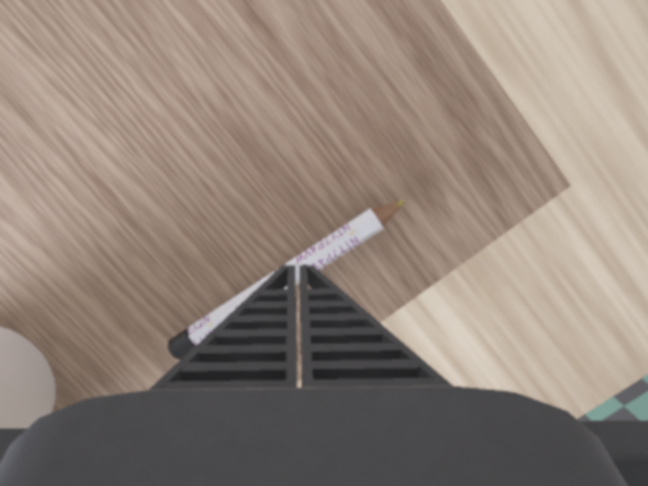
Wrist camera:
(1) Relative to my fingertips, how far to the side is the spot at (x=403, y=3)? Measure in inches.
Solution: 1.5 in right
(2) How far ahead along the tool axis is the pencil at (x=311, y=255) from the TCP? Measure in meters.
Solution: Roughly 0.062 m
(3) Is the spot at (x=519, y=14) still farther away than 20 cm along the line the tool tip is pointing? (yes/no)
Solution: No
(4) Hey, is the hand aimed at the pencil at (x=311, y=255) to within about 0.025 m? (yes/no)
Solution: No
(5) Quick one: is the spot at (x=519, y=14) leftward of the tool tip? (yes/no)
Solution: No
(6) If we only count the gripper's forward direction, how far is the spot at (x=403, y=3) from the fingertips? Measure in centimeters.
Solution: Roughly 10.1 cm
